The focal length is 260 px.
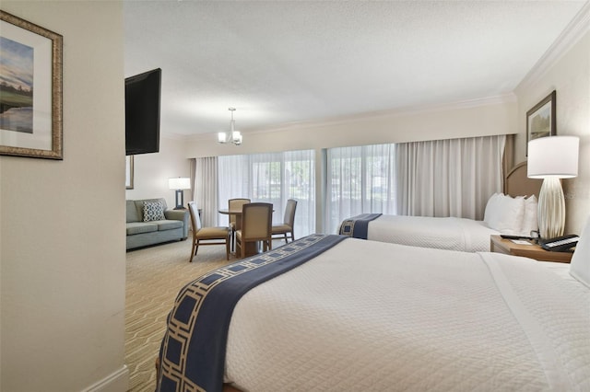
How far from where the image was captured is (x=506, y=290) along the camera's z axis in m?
1.20

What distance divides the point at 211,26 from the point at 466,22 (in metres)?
2.08

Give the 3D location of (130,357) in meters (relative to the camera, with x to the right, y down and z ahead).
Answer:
(-1.18, 1.16, 1.86)

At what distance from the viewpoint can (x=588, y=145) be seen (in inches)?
79.7

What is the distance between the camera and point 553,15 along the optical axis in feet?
6.68

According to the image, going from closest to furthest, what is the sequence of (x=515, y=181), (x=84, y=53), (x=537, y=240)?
(x=84, y=53) → (x=537, y=240) → (x=515, y=181)

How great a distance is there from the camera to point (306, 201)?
5.69 m

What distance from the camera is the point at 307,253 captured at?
1918 millimetres

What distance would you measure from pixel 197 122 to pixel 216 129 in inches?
25.8

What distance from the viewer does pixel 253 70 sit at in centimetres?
296

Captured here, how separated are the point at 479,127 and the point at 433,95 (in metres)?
0.94

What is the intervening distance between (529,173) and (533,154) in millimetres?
167

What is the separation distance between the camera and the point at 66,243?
1315mm

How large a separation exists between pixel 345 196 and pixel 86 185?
443 centimetres

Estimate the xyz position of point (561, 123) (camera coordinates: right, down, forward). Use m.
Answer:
(2.52, -0.68, 2.45)

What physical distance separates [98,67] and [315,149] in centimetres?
423

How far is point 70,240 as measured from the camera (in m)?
1.33

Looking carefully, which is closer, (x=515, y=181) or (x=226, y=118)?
(x=515, y=181)

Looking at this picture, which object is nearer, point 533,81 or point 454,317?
point 454,317

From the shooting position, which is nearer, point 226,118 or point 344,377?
point 344,377

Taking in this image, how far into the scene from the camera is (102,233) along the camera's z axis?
147cm

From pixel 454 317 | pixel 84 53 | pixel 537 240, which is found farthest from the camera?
pixel 537 240

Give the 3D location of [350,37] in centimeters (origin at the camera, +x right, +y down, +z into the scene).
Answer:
(49, -141, 229)
